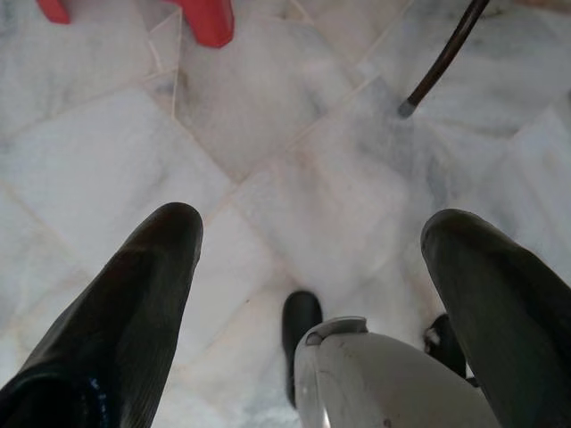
Operator: I want the depth gap: how far behind pixel (x=126, y=307) is pixel (x=26, y=104)? No need to be exact.
Robot: About 573 millimetres.
Operator: what is distance between pixel (x=26, y=104) and pixel (x=124, y=143)
No need to be exact.
Robot: I get 188 millimetres.
Operator: What's the camera's distance to pixel (x=294, y=288)? No need to be exact.
Robot: Its depth is about 626 millimetres.
Operator: What's the depth to pixel (x=271, y=73)? No need to be exact.
Robot: I'd estimate 657 millimetres.
